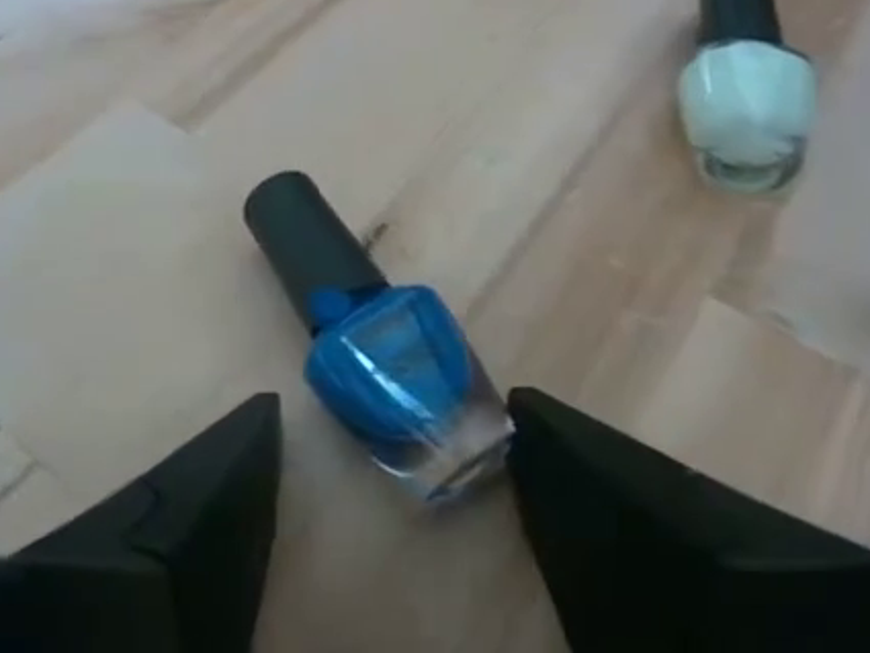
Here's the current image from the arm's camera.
What's the forward offset of the pale green bottle at (746, 91) from the fingertips along the tool axis?
a: 8.1 cm
b: 13.8 cm
c: 4.7 cm
d: 23.6 cm
c
How far from the tips of my gripper is the blue nail polish bottle at (377, 359)?
1.7 cm
The gripper should point straight at the pale green bottle at (746, 91). How far must it move in each in-plane direction?
a: right 7.5 cm; down 4.8 cm
b: left 7.5 cm; down 4.8 cm
c: right 7.5 cm; up 4.8 cm
d: left 7.5 cm; up 4.8 cm
c
